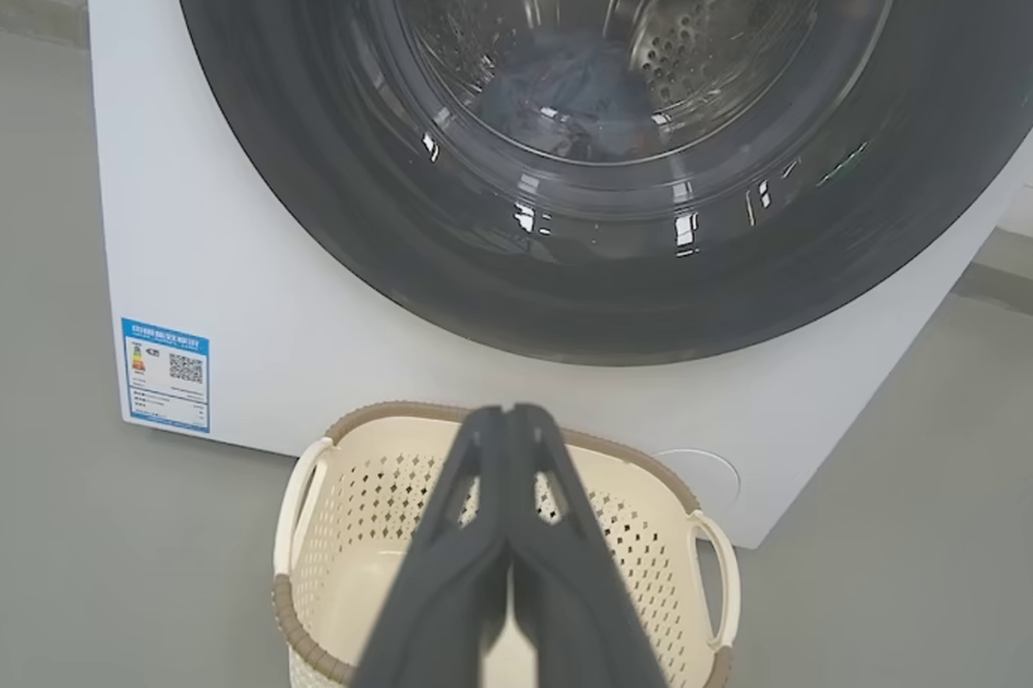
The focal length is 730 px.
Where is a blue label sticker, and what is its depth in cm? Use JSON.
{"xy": [165, 354], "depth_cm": 55.5}
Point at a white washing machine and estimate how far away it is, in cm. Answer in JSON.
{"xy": [579, 47], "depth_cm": 45.1}
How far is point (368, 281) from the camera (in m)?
0.47
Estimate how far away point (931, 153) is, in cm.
40.1
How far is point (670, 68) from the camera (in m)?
0.45
